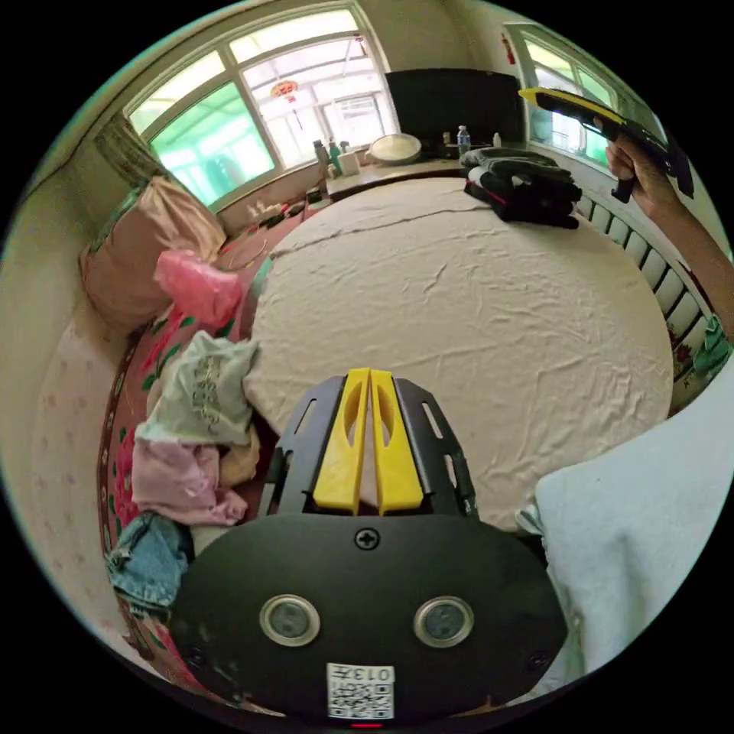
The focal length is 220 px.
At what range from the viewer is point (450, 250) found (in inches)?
24.48

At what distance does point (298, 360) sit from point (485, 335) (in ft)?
1.485

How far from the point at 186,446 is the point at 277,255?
0.864 metres

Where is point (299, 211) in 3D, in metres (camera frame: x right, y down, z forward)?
(-0.630, -1.401, 1.510)

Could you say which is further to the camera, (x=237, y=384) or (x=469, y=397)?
(x=237, y=384)

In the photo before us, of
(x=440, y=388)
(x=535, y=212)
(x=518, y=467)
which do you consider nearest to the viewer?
(x=518, y=467)

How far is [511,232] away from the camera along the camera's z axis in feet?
2.055

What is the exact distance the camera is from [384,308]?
0.548m

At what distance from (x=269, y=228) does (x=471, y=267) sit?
1.755m

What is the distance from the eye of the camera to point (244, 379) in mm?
523

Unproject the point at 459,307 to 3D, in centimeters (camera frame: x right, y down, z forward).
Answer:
(21.8, -16.2, 50.1)

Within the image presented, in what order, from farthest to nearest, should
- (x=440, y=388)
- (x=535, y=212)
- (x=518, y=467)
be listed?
1. (x=535, y=212)
2. (x=440, y=388)
3. (x=518, y=467)

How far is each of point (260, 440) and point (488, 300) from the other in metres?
0.705

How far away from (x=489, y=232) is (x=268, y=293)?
86.3 cm

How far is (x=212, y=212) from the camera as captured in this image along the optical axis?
1.541 metres

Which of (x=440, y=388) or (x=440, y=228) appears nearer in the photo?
(x=440, y=388)

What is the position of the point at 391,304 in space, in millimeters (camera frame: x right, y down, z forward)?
(53, -178, 550)

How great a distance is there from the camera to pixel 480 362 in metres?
0.421

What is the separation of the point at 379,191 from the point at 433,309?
112.1 cm

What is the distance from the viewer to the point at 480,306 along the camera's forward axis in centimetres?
48.8

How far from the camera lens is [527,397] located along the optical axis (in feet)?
1.179

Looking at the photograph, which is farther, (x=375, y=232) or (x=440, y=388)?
(x=375, y=232)

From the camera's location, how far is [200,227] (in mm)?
1415
